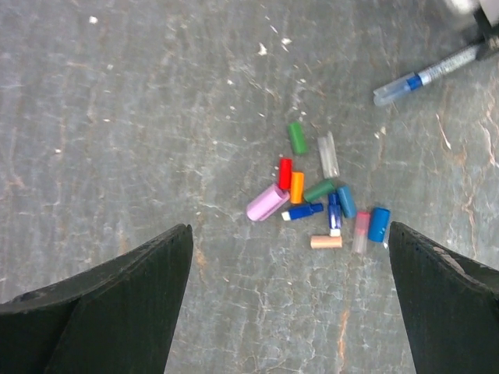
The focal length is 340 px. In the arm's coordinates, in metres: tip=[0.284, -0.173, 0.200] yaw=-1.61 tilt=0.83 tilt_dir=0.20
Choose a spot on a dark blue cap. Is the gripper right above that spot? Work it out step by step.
Dark blue cap: pixel (333, 198)
Where the gripper would land: (339, 191)
Offset right in the image: about -0.006 m
Offset up in the image: about -0.006 m
Image right, in the arm's axes = (cos(yaw), sin(yaw)) = (cos(-1.61), sin(-1.61)) = (-0.039, -0.999)
Image up, in the arm's axes = (-sin(yaw), cos(yaw)) = (0.999, -0.039)
Move = offset right * image right + offset up * image up = -0.006 * (-0.039, -0.999) + (-0.006) * (0.999, -0.039) = (-0.006, 0.006) m
Goal = tip + move = (0.284, -0.173) + (-0.006, 0.006) = (0.278, -0.167) m
Length of the move = sqrt((-0.006)^2 + 0.006^2) = 0.008 m
Lined up (within 0.02 m)? 0.008 < 0.02, so yes
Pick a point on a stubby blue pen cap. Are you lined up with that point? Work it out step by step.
Stubby blue pen cap: pixel (379, 222)
Where the gripper would land: (339, 191)
Offset right in the image: about 0.038 m
Offset up in the image: about -0.028 m
Image right, in the arm's axes = (cos(yaw), sin(yaw)) = (cos(-1.61), sin(-1.61)) = (-0.039, -0.999)
Image up, in the arm's axes = (-sin(yaw), cos(yaw)) = (0.999, -0.039)
Move = offset right * image right + offset up * image up = 0.038 * (-0.039, -0.999) + (-0.028) * (0.999, -0.039) = (-0.029, -0.037) m
Goal = tip + move = (0.284, -0.173) + (-0.029, -0.037) = (0.255, -0.210) m
Length of the move = sqrt((-0.029)^2 + (-0.037)^2) = 0.047 m
Lined up (within 0.02 m)? 0.047 >= 0.02, so no
